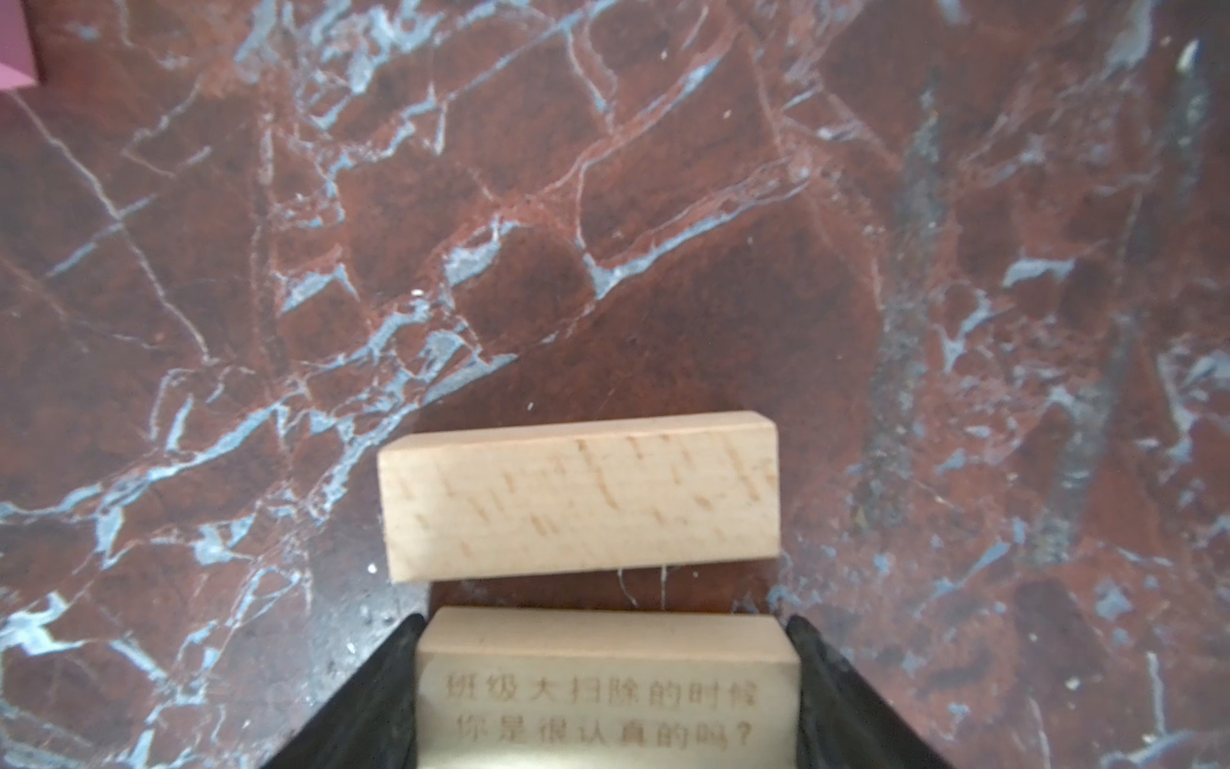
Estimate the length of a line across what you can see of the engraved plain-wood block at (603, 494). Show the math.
True size: about 7.5 cm
Edges: (383, 510), (778, 483)
Apparent size = sqrt((778 - 383)^2 + (510 - 483)^2) = 396 px
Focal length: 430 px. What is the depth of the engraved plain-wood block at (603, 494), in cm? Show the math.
Distance = focal length * true size / apparent size = 430 * 7.5 / 396 = 8.1 cm
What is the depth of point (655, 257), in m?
0.093
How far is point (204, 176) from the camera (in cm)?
9.1
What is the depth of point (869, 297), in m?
0.093
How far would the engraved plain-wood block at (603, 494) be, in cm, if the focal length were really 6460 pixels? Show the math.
Distance = focal length * true size / apparent size = 6460 * 7.5 / 396 = 122.3 cm
